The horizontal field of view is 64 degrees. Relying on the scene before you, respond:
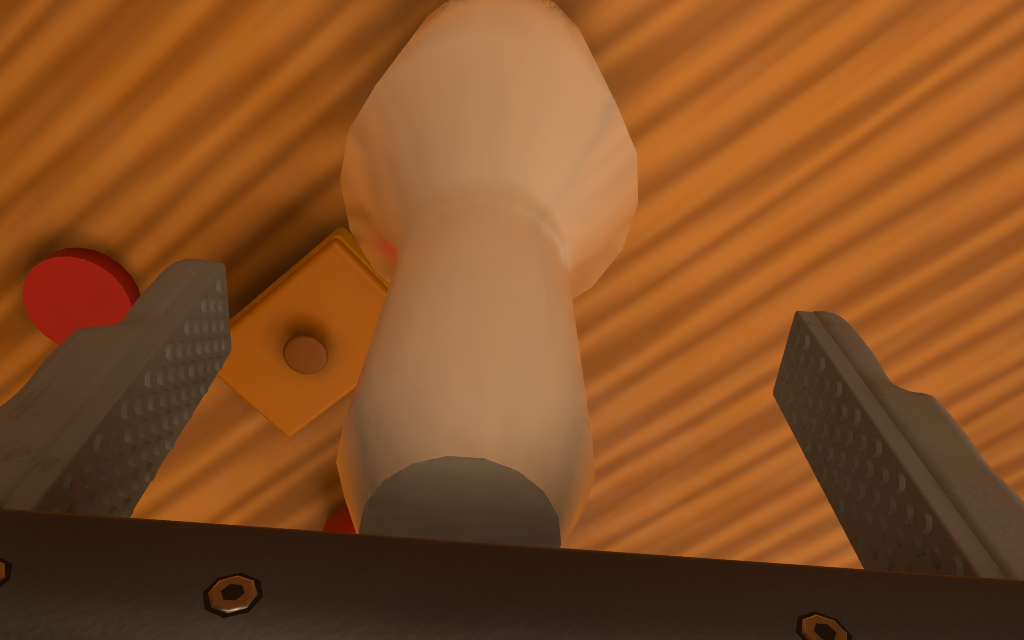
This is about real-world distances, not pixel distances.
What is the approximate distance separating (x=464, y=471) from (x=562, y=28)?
22.2 centimetres

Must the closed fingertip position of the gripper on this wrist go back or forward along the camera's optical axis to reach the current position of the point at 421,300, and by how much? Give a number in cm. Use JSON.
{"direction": "back", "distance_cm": 2.6}

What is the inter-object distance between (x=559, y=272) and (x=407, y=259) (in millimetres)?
31

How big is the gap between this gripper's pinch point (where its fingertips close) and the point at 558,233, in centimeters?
3.7

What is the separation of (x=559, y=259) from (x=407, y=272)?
0.035 metres

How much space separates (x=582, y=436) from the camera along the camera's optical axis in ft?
0.398

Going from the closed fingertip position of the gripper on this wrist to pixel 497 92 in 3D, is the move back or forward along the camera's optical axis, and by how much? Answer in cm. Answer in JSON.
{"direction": "forward", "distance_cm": 4.9}

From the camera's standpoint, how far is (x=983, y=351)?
0.449 meters

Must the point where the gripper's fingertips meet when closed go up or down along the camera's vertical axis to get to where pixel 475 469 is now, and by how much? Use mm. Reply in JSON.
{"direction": "down", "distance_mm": 18}

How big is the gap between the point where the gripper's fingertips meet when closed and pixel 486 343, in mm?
42

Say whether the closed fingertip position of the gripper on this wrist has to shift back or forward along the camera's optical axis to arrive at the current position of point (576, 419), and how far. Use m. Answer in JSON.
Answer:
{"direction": "back", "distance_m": 0.043}

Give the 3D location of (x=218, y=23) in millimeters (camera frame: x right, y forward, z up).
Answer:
(-134, 373, 135)

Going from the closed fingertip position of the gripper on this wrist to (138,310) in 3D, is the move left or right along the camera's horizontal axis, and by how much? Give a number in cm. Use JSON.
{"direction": "left", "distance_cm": 6.2}

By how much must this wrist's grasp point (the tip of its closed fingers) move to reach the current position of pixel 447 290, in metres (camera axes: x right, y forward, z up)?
(-0.011, -0.025, 0.007)

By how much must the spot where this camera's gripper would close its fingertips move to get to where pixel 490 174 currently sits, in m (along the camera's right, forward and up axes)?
(-0.005, 0.032, 0.037)

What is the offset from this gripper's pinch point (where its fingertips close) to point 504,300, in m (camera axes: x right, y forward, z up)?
(-0.001, -0.028, 0.005)

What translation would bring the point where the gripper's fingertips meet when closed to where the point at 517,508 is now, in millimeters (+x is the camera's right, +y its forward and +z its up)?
(1, -53, -23)

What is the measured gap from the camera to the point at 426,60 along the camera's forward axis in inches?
8.85

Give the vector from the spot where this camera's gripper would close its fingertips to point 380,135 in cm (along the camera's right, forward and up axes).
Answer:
(-3.5, 5.9, 5.2)

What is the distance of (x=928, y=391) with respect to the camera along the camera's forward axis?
1.513ft
